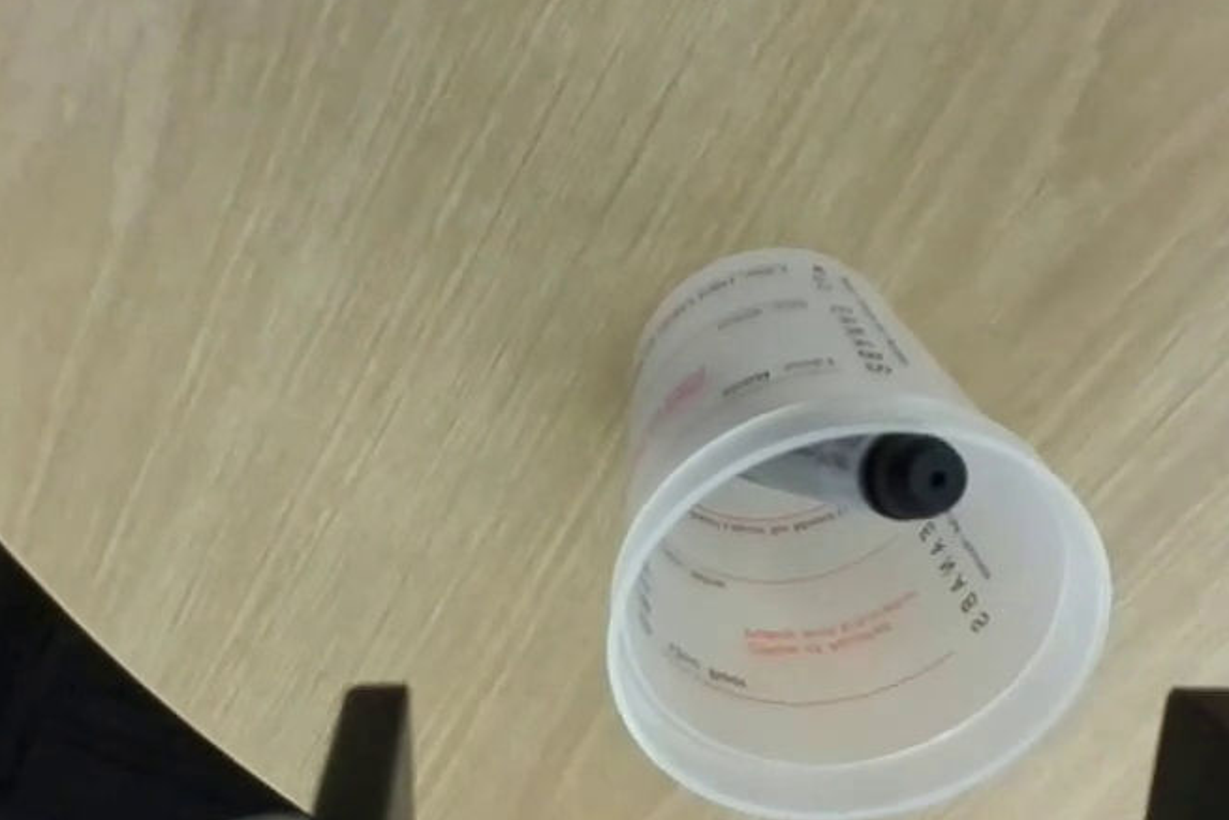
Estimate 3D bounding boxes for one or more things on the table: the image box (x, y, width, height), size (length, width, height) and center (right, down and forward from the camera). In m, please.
1. translucent plastic cup: [607, 250, 504, 570]; [0.090, 0.082, 0.110]; [0.041, 0.016, 0.298] m

